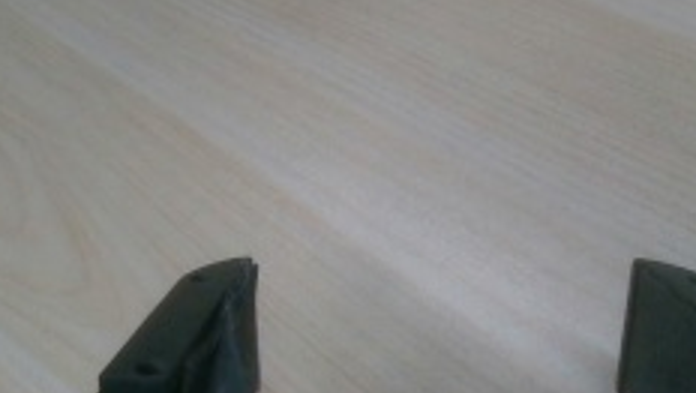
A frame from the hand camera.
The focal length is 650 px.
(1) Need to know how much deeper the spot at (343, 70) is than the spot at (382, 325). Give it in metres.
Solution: 0.038
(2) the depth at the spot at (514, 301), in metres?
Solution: 0.131
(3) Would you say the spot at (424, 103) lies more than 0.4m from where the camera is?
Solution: No.
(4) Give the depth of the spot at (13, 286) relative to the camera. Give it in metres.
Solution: 0.167
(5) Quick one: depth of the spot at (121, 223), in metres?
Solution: 0.168
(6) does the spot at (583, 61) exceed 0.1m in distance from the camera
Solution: Yes.
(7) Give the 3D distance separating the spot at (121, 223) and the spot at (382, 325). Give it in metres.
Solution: 0.075
